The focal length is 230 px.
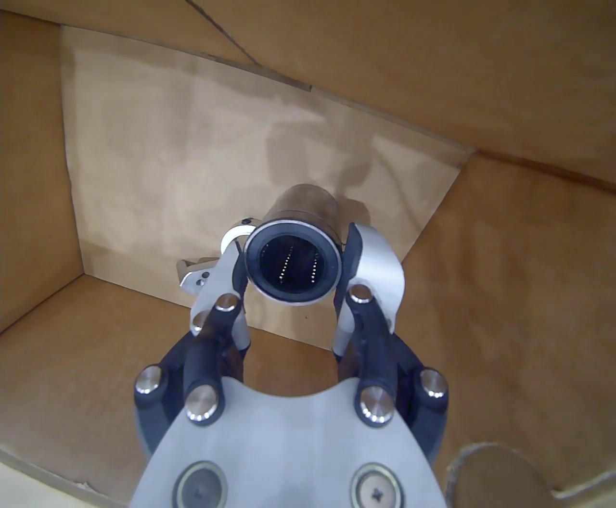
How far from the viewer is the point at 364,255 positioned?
90 millimetres

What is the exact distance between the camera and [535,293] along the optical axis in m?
0.085

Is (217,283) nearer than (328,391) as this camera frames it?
No

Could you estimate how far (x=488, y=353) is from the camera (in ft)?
0.314

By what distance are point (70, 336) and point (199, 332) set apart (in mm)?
192

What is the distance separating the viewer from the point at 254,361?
0.689 feet

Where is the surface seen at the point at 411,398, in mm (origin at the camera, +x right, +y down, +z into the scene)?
(34, 46, 66)

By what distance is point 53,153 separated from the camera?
16.9cm

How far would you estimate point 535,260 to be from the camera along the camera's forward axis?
0.089m

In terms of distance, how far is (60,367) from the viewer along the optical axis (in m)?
0.159

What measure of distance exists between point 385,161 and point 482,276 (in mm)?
93

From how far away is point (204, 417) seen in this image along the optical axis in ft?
0.177

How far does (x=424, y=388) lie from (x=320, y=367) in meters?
0.179

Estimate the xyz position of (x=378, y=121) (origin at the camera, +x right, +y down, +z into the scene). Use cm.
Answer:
(5.3, -8.1, 14.6)

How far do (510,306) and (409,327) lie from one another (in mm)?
70

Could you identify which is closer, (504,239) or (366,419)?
(366,419)

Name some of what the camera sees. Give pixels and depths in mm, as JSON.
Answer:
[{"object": "small metal clamp", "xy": [194, 277], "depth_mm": 190}, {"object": "metal cylinder", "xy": [291, 263], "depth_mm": 124}]

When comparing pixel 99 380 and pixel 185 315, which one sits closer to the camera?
pixel 99 380
